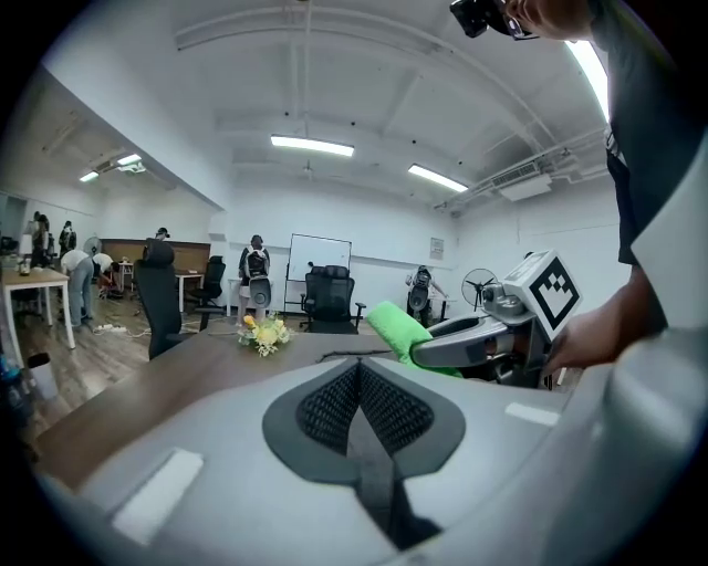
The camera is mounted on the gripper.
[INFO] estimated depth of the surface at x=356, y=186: 3.5 m
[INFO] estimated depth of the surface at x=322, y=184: 3.3 m
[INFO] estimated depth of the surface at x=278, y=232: 3.1 m
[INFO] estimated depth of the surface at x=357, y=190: 3.5 m
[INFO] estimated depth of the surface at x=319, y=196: 3.3 m
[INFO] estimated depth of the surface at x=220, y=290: 2.7 m
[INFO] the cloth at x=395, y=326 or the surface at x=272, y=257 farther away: The surface at x=272, y=257
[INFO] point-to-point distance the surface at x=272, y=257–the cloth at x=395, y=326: 3.5 m
